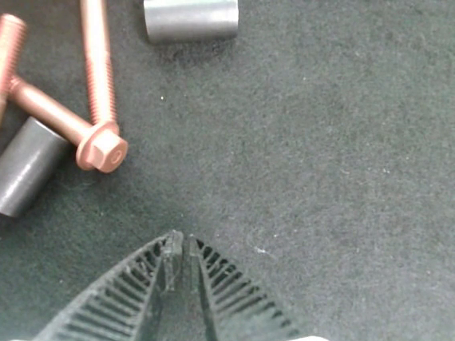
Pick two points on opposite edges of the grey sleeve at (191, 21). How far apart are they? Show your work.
Real size ≈ 4.2 cm
Opposite edges: (144, 21), (238, 21)
Apparent size = 238 - 144 = 94 px
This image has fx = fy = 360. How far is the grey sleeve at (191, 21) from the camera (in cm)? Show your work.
Distance from the camera = focal length × real size / apparent size = 360 × 4.2 / 94 = 16.1 cm
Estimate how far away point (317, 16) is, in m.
0.176
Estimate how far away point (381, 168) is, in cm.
16.8
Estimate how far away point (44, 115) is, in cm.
15.8
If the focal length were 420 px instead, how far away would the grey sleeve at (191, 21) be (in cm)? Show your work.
Distance from the camera = focal length × real size / apparent size = 420 × 4.2 / 94 = 18.8 cm
